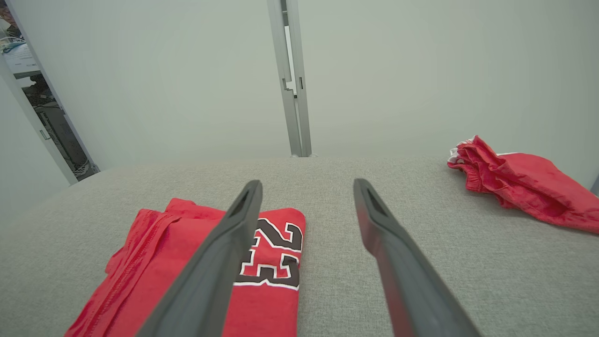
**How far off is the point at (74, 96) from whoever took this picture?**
899 millimetres

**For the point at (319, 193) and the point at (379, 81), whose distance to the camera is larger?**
The point at (379, 81)

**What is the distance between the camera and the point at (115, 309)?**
205 millimetres

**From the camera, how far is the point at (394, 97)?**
685 millimetres

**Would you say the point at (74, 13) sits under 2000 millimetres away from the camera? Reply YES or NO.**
YES

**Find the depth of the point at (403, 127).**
721 millimetres

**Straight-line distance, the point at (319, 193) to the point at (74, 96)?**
1133 millimetres

